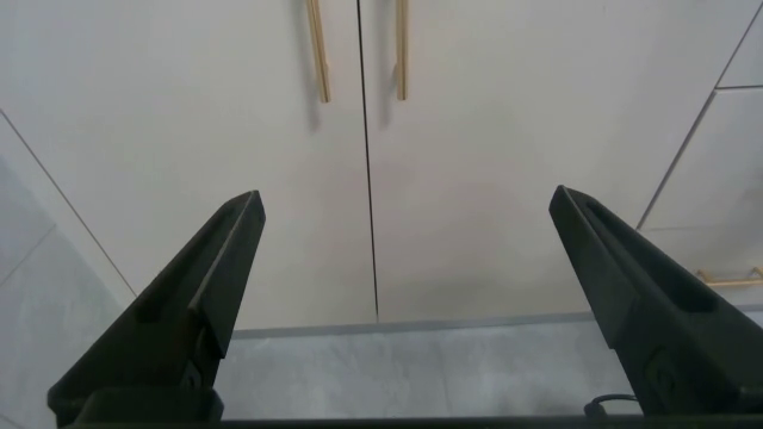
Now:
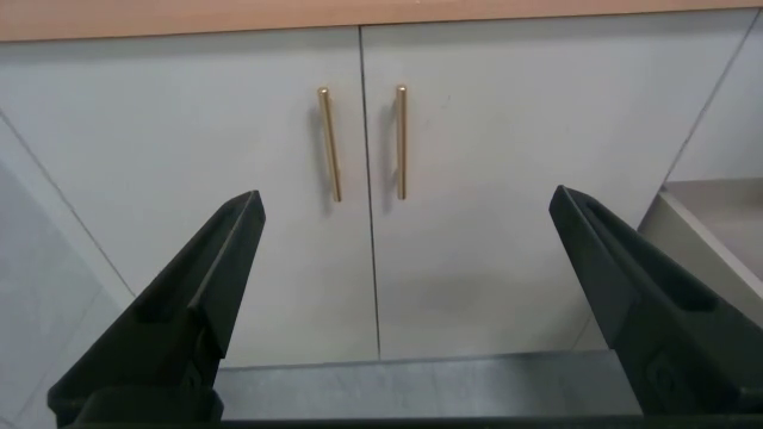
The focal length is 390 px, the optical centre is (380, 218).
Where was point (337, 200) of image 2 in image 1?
[325, 101]
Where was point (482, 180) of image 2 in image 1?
[496, 81]
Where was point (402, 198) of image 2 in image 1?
[402, 99]
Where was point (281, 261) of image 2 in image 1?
[263, 192]
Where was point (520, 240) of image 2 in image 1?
[538, 165]
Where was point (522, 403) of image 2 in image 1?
[532, 374]
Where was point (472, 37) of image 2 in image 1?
out of view
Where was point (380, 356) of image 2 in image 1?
[379, 320]
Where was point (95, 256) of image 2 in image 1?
[47, 185]
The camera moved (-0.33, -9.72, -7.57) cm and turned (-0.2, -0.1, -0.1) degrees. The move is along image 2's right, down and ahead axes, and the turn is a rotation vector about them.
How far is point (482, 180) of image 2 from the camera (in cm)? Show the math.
Match in image 1: (496, 81)
Lens distortion: small
Without the rotation = (496, 81) rotated by (0.2, 0.1, 0.1) degrees = (497, 80)
Parallax in y = 80 − 180 = -100 px
Pixels from centre = 80 − 218 = -138 px
Depth = (focal length × move down − pixels from centre × move ahead) / parallax = (390 × (-9.72) − (-138) × (-7.57)) / (-100) = (-3790.8 − 1044.66) / (-100) = -4835.46 / (-100) = 48.4 cm
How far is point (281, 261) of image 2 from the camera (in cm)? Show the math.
Match in image 1: (263, 192)
Lens distortion: small
Without the rotation = (263, 192) rotated by (0.2, 0.1, 0.1) degrees = (264, 190)
Parallax in y = 190 − 261 = -71 px
Pixels from centre = 190 − 218 = -28 px
Depth = (focal length × move down − pixels from centre × move ahead) / parallax = (390 × (-9.72) − (-28) × (-7.57)) / (-71) = (-3790.8 − 211.96) / (-71) = -4002.76 / (-71) = 56.4 cm
